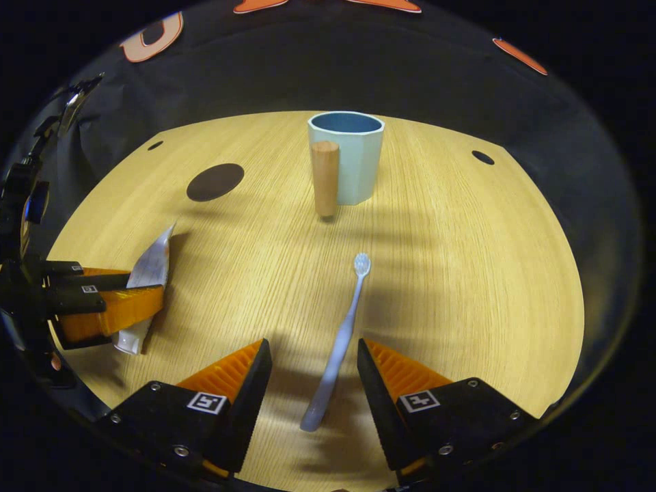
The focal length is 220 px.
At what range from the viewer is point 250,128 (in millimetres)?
408

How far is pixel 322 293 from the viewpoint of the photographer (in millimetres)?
189

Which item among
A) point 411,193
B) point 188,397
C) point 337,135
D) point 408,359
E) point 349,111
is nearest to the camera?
point 188,397

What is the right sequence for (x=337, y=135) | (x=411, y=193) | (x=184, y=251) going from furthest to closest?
(x=411, y=193), (x=184, y=251), (x=337, y=135)

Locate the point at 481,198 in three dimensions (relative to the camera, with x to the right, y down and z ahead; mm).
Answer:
(237, -83, 269)

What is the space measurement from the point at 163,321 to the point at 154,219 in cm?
18.4

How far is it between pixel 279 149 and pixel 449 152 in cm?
32.4

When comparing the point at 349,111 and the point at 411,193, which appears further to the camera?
the point at 349,111

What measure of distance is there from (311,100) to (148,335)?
1.964 feet

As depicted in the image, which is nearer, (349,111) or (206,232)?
(206,232)

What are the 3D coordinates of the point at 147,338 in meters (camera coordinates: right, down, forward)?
(-0.185, 0.109, 0.150)

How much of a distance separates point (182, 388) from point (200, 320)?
121mm

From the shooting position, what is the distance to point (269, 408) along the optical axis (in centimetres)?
12.6

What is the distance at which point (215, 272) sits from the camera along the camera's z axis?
0.656 feet

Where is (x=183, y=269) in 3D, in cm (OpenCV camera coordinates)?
(-15.8, 2.9, 20.1)

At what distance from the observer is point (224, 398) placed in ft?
0.205

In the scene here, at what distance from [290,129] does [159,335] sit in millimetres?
453

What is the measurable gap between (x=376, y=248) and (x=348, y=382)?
144mm

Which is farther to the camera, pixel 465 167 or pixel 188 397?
pixel 465 167

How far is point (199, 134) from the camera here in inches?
16.47

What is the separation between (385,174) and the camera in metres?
0.292

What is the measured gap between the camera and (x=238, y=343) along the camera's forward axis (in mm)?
159

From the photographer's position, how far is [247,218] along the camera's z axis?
24.4 cm
